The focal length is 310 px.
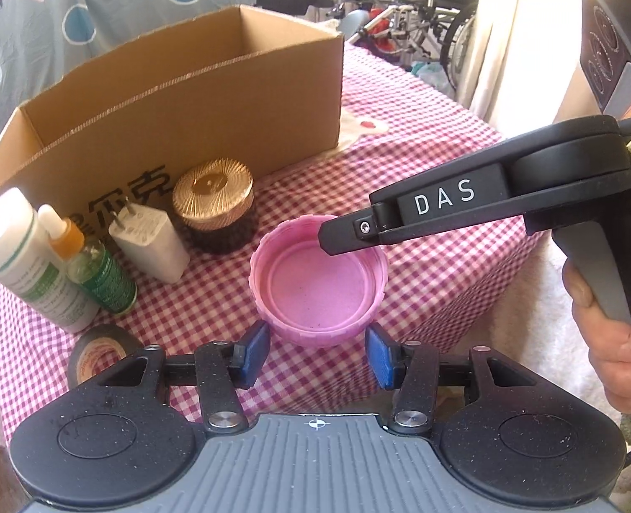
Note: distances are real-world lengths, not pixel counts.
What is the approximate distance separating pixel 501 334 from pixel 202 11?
1.59 meters

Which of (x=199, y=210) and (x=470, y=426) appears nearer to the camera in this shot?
(x=470, y=426)

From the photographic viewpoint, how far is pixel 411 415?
63 mm

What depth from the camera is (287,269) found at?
158mm

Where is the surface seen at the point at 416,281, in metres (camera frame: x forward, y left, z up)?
(0.193, -0.064, -0.016)

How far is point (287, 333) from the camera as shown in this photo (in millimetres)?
131

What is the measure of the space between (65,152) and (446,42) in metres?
1.31

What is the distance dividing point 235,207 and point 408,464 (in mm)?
165

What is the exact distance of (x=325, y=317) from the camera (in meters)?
0.15

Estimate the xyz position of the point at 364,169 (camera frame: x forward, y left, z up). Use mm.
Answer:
(252, -41, 72)

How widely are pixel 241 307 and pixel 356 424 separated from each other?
13.4 cm

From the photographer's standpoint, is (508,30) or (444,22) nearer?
(508,30)

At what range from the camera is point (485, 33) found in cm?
77.5

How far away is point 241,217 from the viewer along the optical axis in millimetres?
194

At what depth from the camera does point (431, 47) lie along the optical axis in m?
1.00

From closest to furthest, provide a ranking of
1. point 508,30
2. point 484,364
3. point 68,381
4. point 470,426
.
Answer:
1. point 470,426
2. point 484,364
3. point 68,381
4. point 508,30

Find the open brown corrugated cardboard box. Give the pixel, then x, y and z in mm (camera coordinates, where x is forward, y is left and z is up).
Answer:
[183,117], at (169, 82, 86)

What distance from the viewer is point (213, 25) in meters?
0.28

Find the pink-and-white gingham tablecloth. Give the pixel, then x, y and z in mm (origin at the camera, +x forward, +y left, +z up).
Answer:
(422, 246), at (208, -74, 7)
